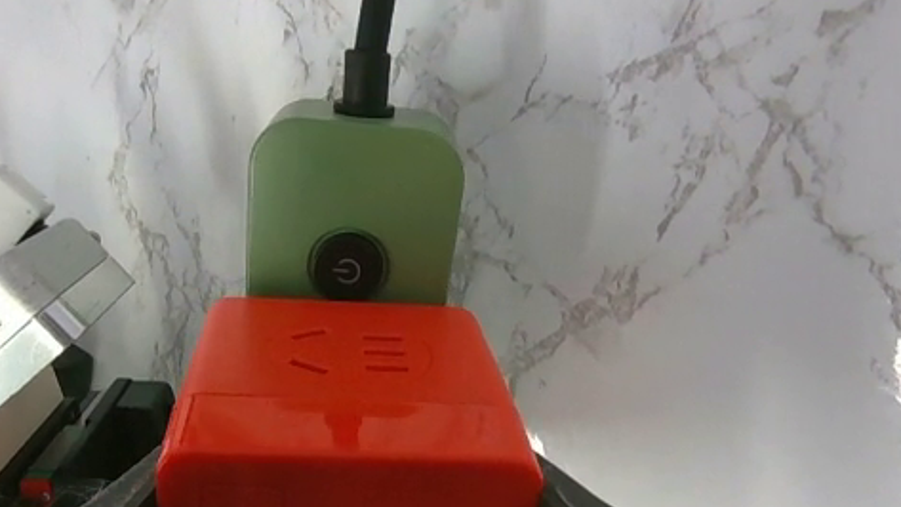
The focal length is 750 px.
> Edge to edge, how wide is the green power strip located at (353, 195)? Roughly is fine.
~4 centimetres
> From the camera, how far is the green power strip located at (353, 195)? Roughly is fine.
~15 centimetres
